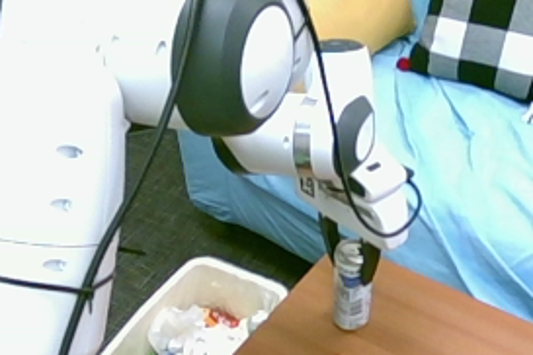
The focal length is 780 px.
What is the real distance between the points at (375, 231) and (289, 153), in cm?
18.7
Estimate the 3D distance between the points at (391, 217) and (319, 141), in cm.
17.0
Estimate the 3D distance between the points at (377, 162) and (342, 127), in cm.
13.8
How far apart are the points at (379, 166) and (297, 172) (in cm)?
13.1
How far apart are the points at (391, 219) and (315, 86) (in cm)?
19.7
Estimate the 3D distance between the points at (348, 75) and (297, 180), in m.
0.246
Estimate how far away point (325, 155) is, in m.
0.853
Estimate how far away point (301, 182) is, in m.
1.095
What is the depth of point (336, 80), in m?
0.872
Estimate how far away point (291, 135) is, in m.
0.857
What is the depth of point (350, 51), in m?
0.885
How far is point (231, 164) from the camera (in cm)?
89.9
